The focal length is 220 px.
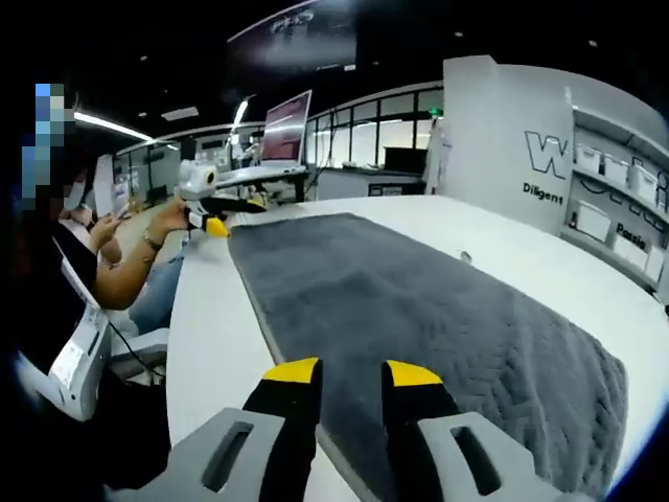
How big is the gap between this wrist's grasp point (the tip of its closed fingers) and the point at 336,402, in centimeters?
5.3

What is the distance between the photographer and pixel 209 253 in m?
0.37

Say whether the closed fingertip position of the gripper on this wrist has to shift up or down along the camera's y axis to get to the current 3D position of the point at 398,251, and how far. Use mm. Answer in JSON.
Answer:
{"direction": "up", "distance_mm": 71}

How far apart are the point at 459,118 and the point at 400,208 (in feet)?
8.08

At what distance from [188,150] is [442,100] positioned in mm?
4142

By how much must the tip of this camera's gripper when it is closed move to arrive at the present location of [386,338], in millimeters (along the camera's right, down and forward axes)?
(26, 18, 71)

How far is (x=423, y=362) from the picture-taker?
170mm

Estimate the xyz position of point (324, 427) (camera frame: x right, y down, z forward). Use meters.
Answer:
(-0.015, 0.113, 0.118)

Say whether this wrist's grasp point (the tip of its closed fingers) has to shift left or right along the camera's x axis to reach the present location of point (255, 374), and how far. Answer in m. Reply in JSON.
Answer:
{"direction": "left", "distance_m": 0.087}

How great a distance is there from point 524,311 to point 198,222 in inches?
20.68

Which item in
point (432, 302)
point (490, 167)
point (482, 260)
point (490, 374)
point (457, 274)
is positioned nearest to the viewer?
point (490, 374)

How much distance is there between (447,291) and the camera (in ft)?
0.89

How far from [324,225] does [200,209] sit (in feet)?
0.90

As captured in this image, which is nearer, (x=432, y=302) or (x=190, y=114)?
(x=432, y=302)

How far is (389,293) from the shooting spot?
267 millimetres

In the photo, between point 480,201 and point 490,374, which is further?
point 480,201

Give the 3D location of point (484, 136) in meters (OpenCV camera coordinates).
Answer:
(1.660, -1.500, 1.979)

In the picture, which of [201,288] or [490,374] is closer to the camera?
[490,374]

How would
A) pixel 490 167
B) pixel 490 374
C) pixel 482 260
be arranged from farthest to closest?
pixel 490 167 > pixel 482 260 > pixel 490 374

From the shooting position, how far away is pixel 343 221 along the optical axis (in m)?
0.54

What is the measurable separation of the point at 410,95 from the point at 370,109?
119.1 cm

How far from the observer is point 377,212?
2.145ft

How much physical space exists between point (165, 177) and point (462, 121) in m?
7.45

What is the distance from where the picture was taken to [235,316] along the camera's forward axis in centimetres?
22.0

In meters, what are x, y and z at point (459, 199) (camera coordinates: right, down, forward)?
(1.453, -0.794, 2.523)

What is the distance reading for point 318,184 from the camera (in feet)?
10.48

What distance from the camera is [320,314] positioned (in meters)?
0.23
